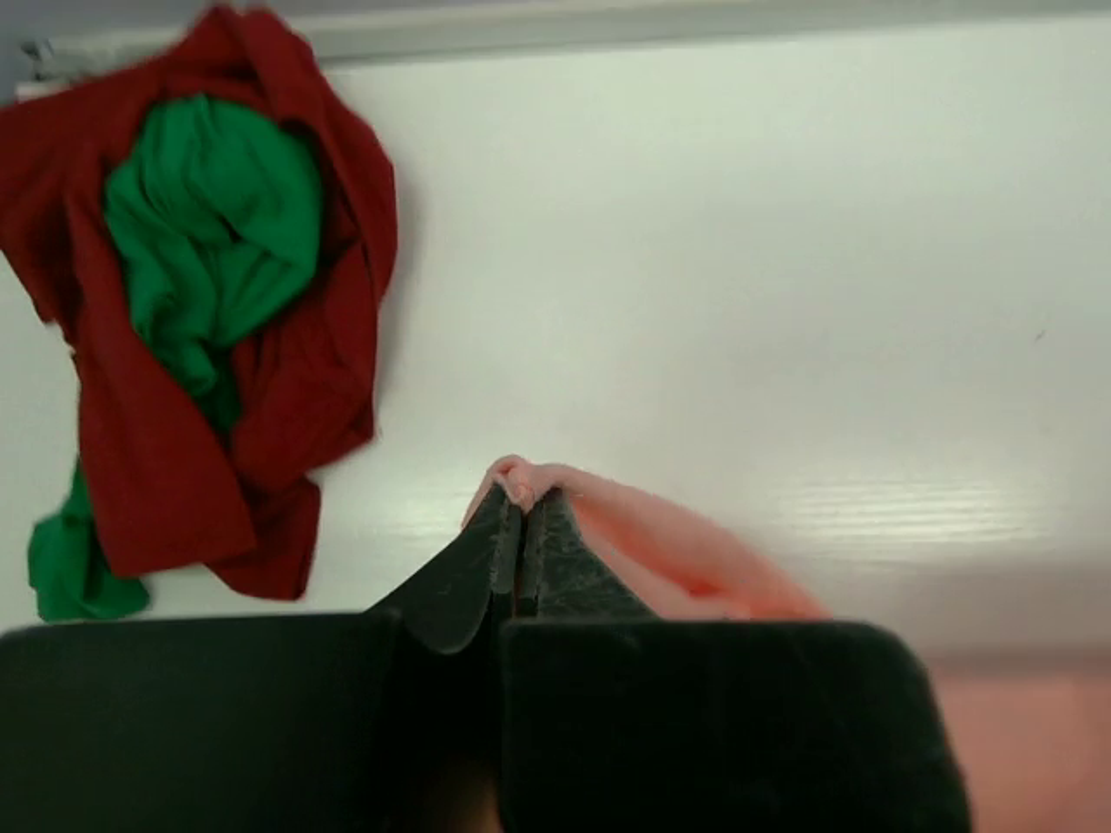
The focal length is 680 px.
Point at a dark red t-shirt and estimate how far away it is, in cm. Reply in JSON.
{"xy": [176, 452], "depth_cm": 34.0}
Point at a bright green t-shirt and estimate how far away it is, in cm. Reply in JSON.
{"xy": [210, 228], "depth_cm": 34.5}
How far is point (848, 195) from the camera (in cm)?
38.4
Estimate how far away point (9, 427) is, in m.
0.421
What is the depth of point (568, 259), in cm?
39.8
